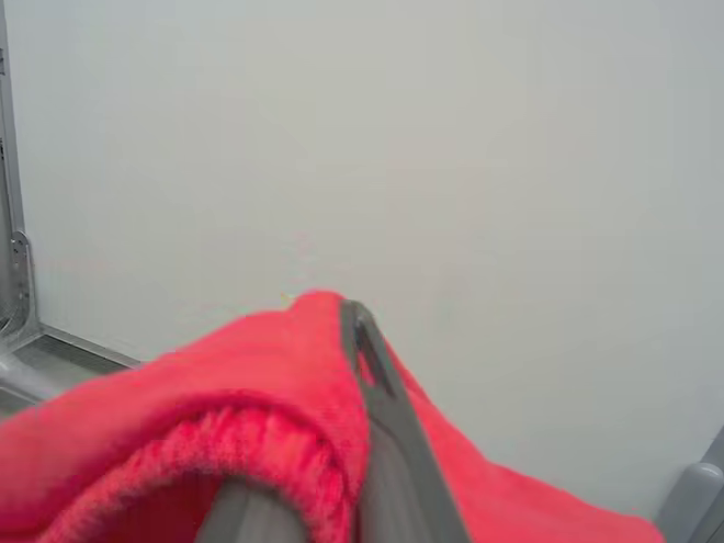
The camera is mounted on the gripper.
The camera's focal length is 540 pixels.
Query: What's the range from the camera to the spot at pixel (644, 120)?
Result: About 517mm.
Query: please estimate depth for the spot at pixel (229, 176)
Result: About 664mm.
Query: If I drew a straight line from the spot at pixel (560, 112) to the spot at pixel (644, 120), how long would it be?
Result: About 74mm.
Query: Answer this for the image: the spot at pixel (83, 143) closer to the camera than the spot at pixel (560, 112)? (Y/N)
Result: N.
